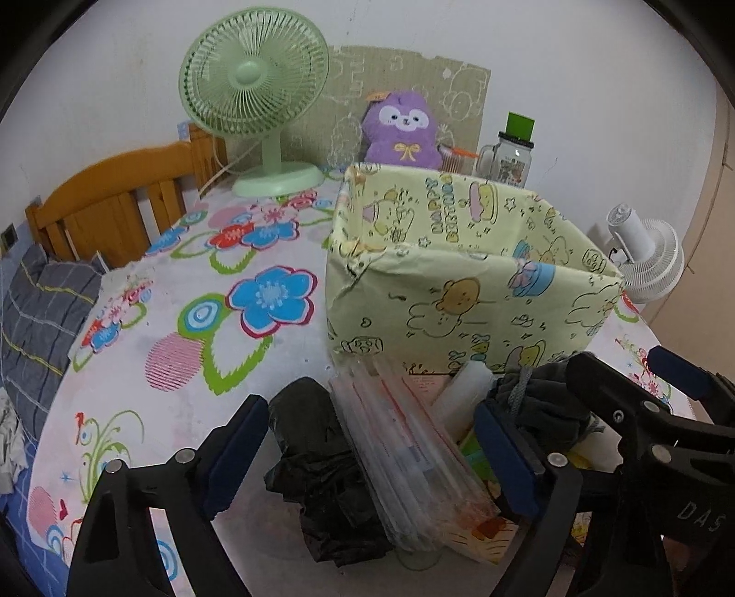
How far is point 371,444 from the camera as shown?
0.116 m

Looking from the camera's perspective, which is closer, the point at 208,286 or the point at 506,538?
the point at 506,538

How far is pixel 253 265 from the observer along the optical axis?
0.273 m

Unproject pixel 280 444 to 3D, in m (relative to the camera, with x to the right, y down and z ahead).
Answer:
(-0.043, 0.060, 0.123)

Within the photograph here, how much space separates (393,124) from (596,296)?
17.19 inches

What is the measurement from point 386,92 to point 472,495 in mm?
601

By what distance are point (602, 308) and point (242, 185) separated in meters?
0.520

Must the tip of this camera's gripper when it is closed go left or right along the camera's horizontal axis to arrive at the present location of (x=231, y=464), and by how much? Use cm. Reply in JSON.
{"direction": "left", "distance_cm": 4.4}

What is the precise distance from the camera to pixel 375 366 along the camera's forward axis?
0.534 feet

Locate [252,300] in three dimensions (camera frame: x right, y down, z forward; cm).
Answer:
(-10.4, -1.8, 23.5)

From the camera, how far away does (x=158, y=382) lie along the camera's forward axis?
6.54 inches

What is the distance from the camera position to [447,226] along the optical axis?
0.851ft

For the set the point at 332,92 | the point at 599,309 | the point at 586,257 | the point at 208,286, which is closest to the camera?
the point at 599,309

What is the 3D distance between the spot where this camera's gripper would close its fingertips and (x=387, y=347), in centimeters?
3.9

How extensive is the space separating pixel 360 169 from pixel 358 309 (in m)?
0.151

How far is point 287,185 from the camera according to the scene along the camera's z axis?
417mm

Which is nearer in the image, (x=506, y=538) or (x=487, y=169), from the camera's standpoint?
(x=506, y=538)

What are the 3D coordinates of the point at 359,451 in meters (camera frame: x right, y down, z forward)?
(-0.005, 0.059, 0.118)

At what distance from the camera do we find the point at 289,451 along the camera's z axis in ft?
0.378

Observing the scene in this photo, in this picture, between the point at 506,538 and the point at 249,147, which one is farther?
the point at 249,147

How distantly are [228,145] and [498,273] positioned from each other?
0.630 m

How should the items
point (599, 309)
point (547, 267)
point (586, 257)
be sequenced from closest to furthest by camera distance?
point (547, 267) < point (599, 309) < point (586, 257)

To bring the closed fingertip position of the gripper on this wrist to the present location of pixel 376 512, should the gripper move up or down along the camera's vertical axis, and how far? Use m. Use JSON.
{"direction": "down", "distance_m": 0.048}

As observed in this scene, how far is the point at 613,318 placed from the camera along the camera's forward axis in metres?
0.257

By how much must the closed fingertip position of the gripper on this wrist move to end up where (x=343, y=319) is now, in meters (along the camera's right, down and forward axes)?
(-0.014, -0.035, 0.014)

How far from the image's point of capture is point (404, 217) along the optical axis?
25.3cm

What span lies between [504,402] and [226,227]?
1.222ft
